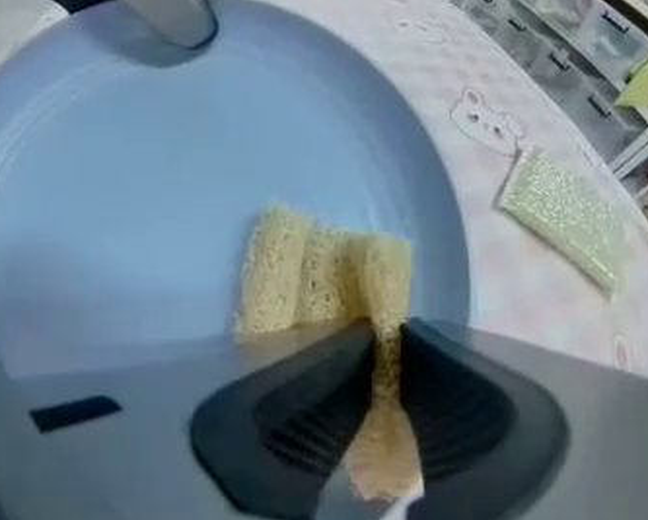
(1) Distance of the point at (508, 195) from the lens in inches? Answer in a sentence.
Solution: The depth at the point at (508, 195) is 7.1 in.
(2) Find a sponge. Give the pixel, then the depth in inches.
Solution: (310, 269), 5.0 in
